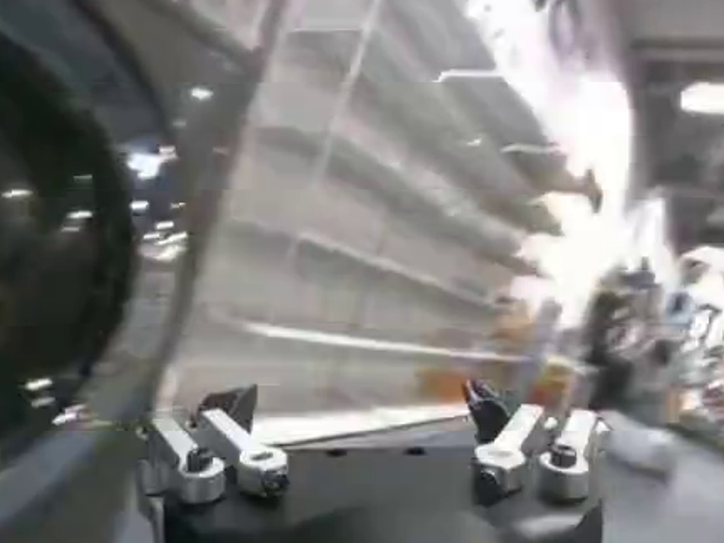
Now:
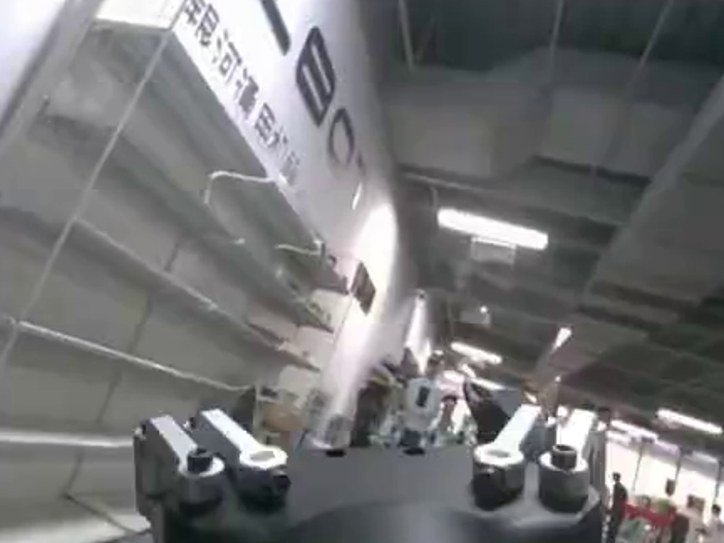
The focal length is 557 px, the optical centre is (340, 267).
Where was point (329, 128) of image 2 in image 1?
[552, 7]
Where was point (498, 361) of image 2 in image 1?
out of view
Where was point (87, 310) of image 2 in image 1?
[339, 221]
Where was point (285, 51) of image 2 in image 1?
out of view
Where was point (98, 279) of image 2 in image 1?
[345, 191]
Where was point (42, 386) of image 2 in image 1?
[309, 291]
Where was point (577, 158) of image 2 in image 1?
out of view
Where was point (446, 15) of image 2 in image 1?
out of view
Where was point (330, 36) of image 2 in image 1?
out of view
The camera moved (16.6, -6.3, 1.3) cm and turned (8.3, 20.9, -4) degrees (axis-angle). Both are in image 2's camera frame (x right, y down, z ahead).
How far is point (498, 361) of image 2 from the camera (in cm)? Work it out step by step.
In image 1: out of view, so can't triangulate
Depth by eye: about 847.4 cm
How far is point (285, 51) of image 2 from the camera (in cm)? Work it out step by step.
In image 1: out of view, so can't triangulate
Depth by eye: about 342.2 cm
